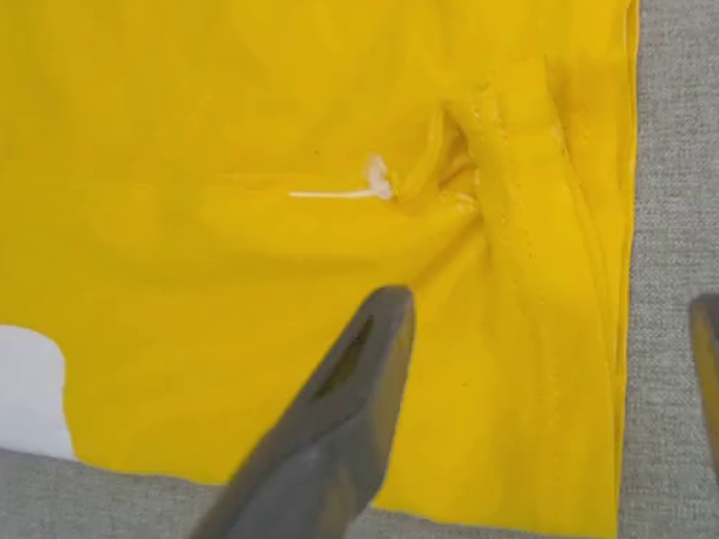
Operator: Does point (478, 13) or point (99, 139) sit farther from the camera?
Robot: I'd go with point (99, 139).
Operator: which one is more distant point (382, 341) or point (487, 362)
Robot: Point (487, 362), I'd say.
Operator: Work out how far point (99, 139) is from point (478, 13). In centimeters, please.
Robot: It comes to 12.1 cm.
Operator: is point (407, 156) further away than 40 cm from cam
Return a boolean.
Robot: false
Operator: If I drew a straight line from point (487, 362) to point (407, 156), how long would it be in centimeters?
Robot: Somewhere around 5.5 cm.
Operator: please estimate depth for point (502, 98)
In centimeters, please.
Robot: About 15.8 cm.
